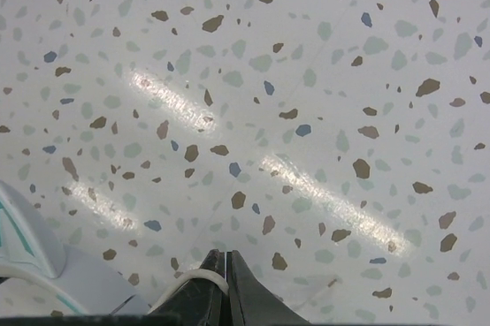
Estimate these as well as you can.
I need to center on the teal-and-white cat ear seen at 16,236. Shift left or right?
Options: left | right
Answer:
left
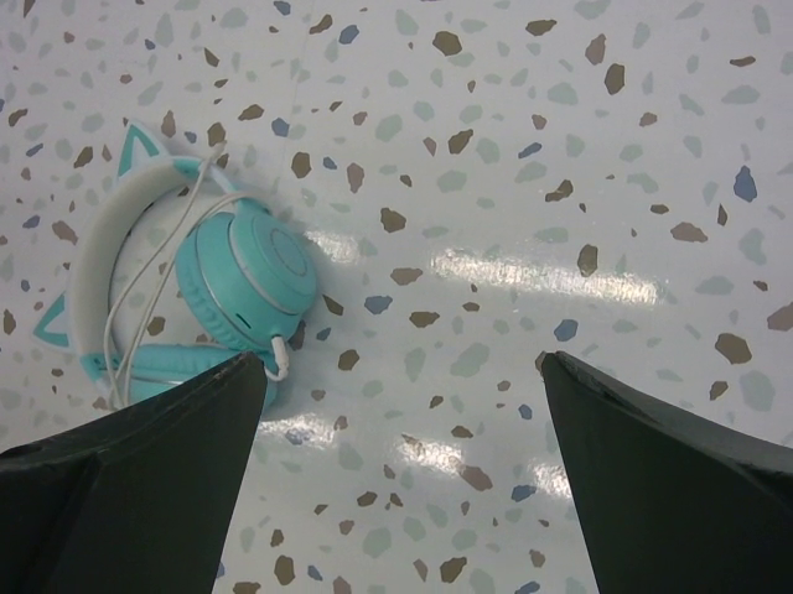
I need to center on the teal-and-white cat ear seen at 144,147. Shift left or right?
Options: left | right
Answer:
left
